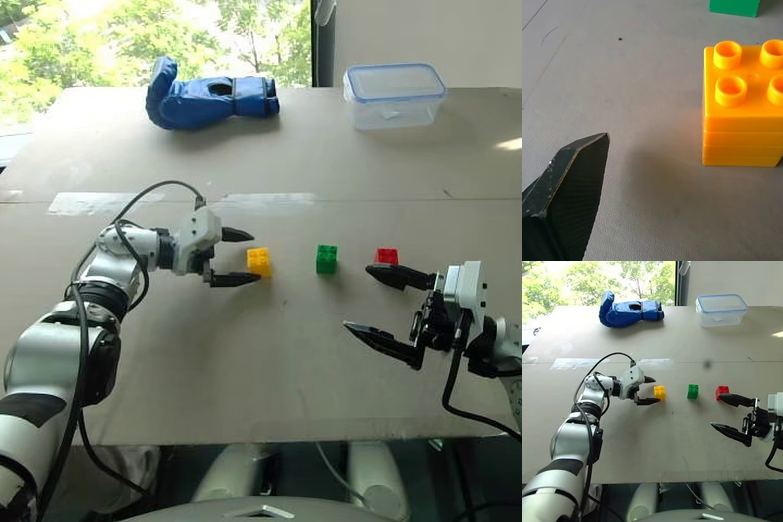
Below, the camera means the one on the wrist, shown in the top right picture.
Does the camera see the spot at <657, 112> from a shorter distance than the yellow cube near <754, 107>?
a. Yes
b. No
b. No
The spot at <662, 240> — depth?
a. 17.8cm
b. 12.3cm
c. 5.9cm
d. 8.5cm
d. 8.5cm
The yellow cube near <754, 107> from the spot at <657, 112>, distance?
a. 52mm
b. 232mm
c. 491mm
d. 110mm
a. 52mm
